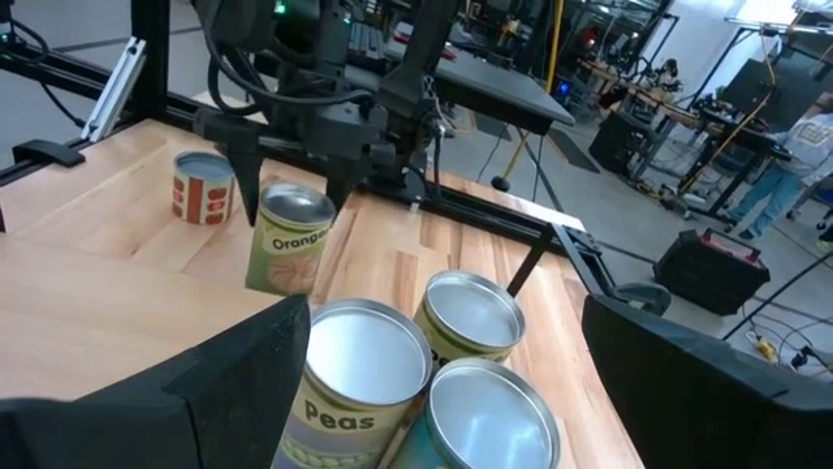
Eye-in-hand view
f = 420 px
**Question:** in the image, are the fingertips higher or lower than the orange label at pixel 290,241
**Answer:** Lower

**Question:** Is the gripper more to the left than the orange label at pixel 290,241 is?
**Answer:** No

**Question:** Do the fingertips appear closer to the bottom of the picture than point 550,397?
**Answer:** No

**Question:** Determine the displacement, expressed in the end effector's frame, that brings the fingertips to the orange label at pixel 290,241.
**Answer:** Left 11.1 centimetres, then down 7.0 centimetres, then forward 22.5 centimetres

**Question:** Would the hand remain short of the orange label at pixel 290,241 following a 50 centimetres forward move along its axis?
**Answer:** No

